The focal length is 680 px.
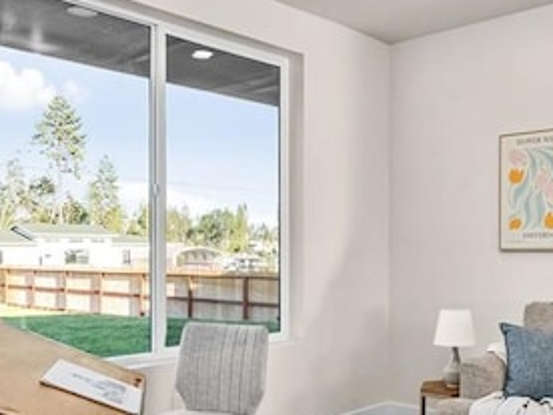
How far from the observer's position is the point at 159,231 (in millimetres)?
3905

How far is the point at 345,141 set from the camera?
473 centimetres

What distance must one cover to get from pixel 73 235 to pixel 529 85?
280 cm

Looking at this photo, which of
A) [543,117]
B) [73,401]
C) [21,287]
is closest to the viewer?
[73,401]

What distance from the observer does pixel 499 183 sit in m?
4.27

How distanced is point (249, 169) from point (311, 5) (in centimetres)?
110

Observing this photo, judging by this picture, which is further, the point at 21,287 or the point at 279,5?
the point at 279,5

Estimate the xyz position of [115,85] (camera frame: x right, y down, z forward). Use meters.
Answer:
(-0.81, -0.63, 3.82)

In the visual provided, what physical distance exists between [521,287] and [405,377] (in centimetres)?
117

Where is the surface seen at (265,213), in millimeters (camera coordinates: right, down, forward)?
(-53, 43, 4473)

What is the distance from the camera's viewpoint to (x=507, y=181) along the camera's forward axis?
422 centimetres

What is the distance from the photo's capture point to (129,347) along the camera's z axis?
3763mm

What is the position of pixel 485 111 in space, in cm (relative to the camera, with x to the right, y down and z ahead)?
(139, -64, 440)

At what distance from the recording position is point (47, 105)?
3571 millimetres

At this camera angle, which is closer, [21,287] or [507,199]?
[21,287]

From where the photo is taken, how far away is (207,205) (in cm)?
417

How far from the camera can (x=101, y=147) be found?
3.73 m

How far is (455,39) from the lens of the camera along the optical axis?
4619 millimetres

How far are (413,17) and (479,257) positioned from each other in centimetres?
164

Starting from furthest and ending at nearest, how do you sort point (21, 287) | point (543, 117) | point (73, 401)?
point (543, 117) → point (21, 287) → point (73, 401)

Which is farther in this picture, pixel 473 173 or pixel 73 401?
pixel 473 173

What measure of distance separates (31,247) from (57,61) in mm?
917

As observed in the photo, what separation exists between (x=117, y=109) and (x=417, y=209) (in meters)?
2.14
